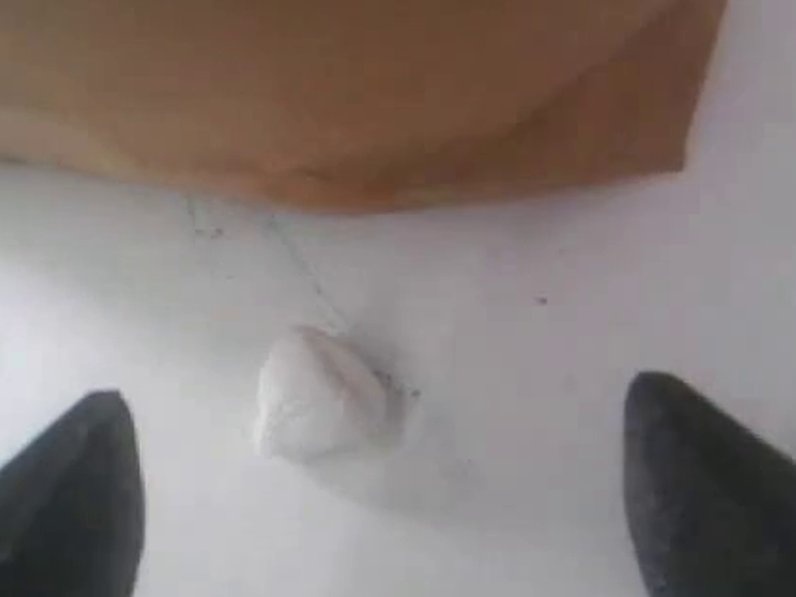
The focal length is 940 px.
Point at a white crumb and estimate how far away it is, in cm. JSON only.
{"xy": [320, 397], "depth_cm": 16.8}
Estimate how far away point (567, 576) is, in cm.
16.0
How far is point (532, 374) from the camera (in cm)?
17.6
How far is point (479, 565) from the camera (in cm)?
16.2
